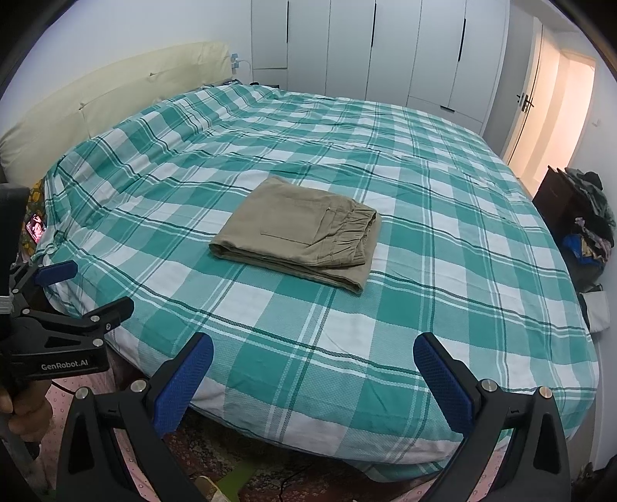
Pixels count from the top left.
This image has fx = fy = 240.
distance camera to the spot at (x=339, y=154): 702 mm.
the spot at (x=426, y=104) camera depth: 1621 mm.
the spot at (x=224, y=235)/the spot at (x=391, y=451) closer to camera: The spot at (x=391, y=451).
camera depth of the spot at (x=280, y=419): 258 mm.
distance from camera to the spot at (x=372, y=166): 655 mm.
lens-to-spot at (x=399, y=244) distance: 461 mm.
